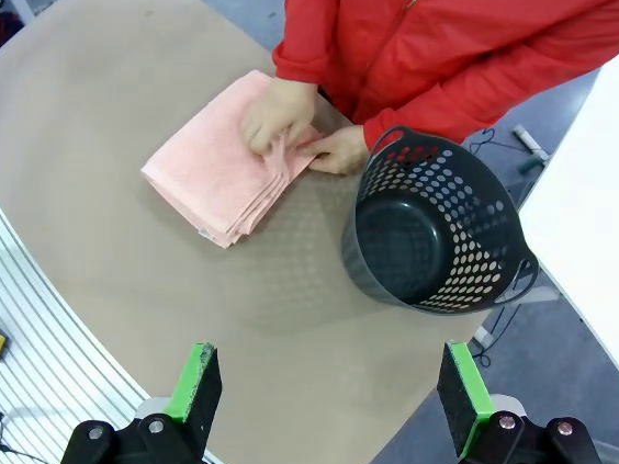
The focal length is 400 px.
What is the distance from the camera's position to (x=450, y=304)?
1.841 ft

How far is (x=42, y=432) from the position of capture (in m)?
0.65

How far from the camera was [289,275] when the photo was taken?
660 mm

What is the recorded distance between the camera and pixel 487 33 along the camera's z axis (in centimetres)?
42.2

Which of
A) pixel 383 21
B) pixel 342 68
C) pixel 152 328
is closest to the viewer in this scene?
pixel 383 21

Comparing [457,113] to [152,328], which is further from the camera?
[152,328]

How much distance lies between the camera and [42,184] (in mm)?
631

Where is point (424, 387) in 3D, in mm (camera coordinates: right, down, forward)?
(203, 275, 648)

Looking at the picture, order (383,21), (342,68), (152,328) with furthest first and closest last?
1. (342,68)
2. (152,328)
3. (383,21)

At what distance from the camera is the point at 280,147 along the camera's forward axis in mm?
617

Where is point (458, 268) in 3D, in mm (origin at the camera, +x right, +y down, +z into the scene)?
(253, 60, 644)

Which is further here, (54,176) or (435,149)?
(54,176)

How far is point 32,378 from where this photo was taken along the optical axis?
674 millimetres

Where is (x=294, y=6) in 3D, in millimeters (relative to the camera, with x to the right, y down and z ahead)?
(-23, -340, 533)

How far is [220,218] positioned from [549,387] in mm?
1826

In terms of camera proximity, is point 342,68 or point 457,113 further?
point 342,68

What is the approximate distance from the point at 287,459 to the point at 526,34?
721mm

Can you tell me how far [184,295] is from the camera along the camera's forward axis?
2.062 ft

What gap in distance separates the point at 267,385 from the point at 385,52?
55.9cm

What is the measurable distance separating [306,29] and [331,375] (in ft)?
1.80

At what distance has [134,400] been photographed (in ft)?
2.30

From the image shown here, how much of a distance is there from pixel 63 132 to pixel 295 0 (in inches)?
19.66

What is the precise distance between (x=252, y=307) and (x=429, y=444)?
4.402 ft
